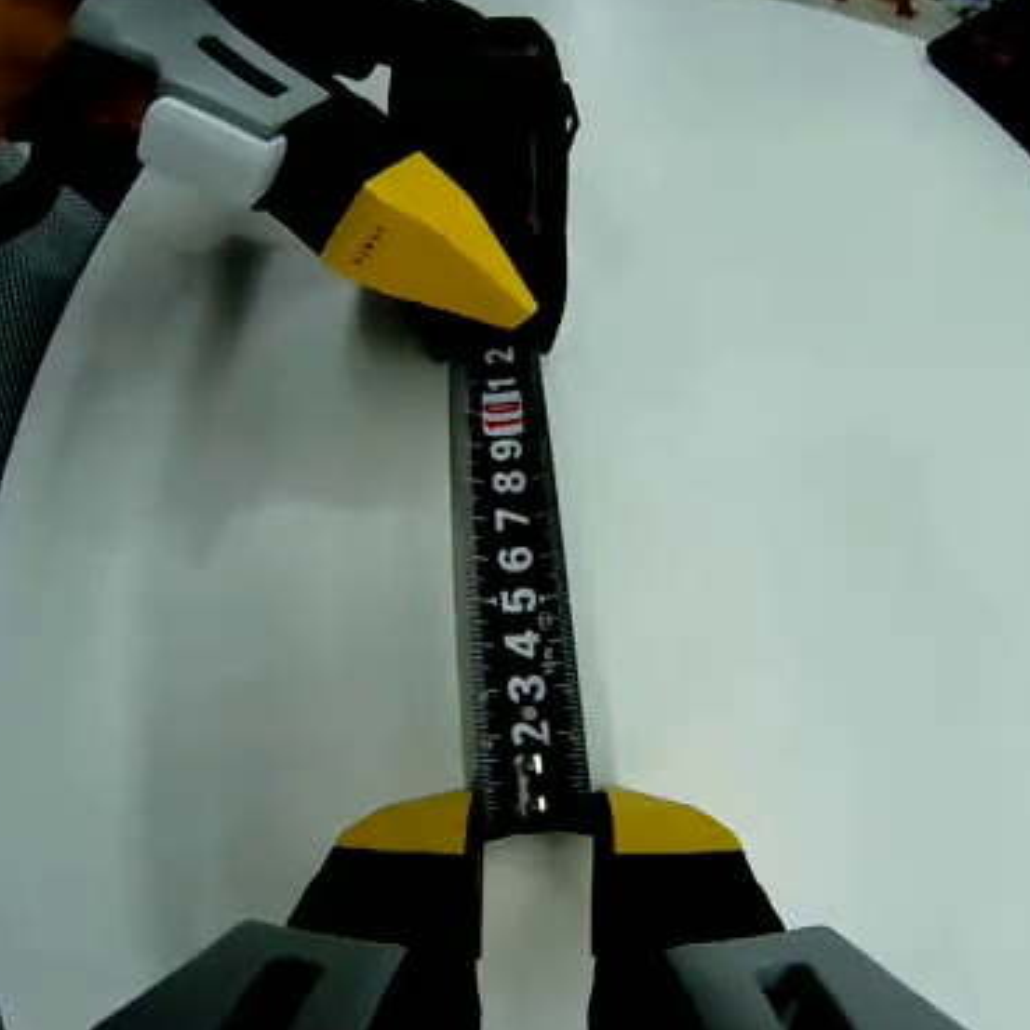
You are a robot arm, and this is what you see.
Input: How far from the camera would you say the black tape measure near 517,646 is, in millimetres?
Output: 120 mm.
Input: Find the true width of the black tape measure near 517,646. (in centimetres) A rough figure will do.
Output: 2 cm.
